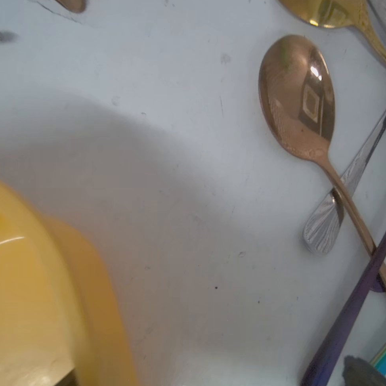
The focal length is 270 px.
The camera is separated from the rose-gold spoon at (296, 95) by 15 centimeters.
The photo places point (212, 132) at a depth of 15 centimeters.
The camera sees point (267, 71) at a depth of 15 centimeters.
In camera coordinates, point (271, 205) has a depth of 14 centimeters.
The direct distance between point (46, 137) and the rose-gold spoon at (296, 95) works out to 13 centimeters.
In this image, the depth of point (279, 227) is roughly 14 centimeters.
